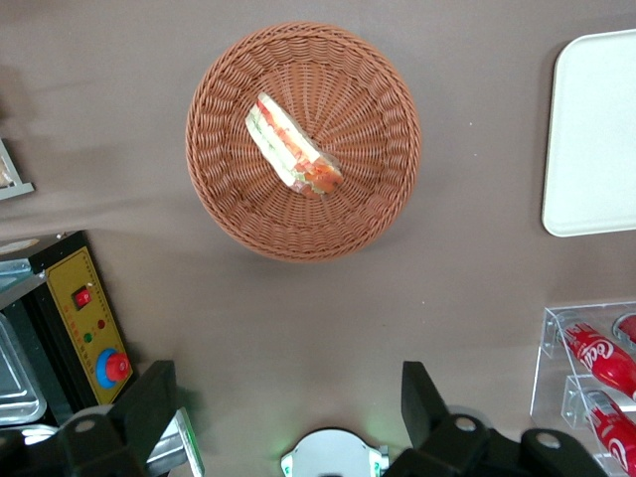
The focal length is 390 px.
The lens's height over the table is 21.4 in.
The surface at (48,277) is 4.1 in above the table.
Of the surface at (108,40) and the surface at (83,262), the surface at (108,40) is lower.
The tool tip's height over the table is 16.1 in.
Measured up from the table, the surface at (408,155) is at 2.1 in.
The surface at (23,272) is 4.7 in above the table.
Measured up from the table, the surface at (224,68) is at 2.0 in.
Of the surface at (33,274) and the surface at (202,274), the surface at (33,274) is higher.
